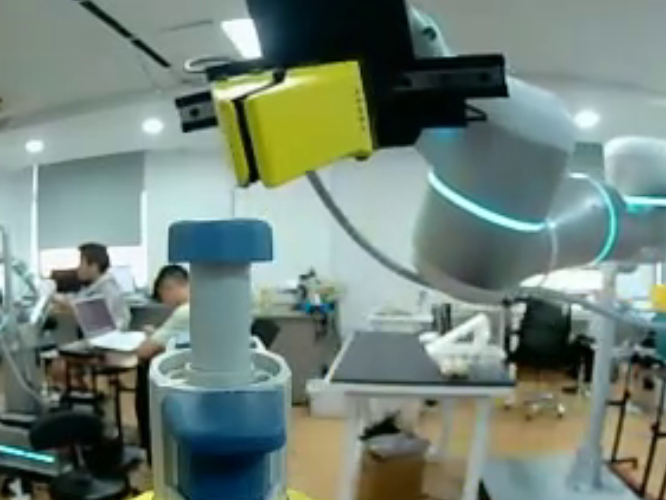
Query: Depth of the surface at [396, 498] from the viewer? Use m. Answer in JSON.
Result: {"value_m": 2.19}
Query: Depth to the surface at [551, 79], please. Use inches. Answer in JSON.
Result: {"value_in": 144}
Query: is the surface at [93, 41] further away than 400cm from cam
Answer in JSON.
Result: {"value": false}
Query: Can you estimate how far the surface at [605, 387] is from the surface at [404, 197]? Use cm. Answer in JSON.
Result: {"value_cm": 350}
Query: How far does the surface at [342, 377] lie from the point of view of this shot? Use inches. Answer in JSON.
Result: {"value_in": 71}
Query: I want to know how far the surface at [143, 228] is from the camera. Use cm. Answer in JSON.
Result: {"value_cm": 546}
